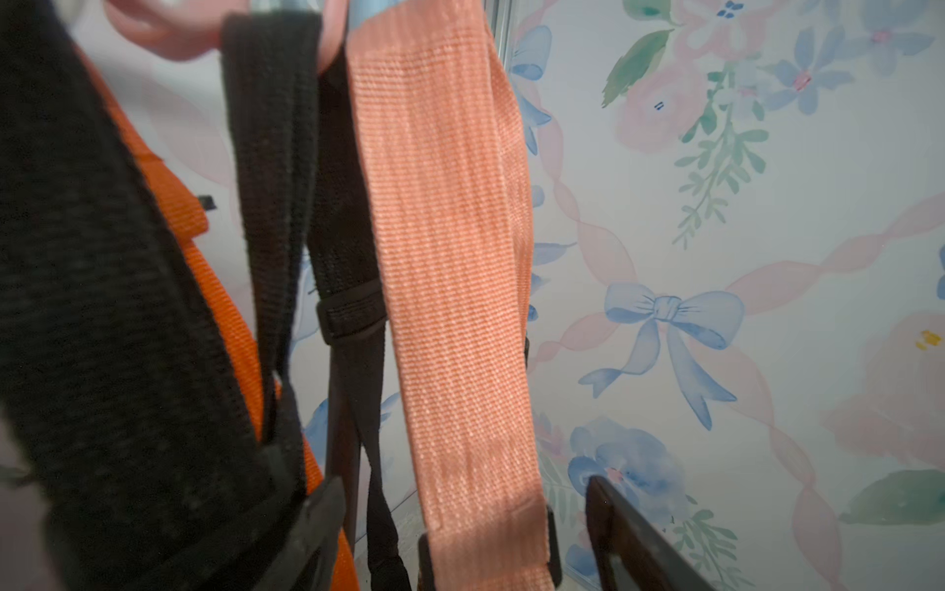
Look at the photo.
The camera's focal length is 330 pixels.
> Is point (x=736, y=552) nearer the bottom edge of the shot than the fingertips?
yes
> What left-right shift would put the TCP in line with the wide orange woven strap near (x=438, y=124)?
0.8 cm to the left
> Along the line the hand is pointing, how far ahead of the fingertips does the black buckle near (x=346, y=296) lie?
4.7 cm
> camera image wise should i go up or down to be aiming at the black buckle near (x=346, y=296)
up
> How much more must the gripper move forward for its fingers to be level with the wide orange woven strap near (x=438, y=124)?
4.1 cm
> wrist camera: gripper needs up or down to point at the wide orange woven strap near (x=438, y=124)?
up
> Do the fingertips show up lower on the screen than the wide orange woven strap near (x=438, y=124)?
yes
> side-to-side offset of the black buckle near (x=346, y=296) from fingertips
4.4 cm to the left
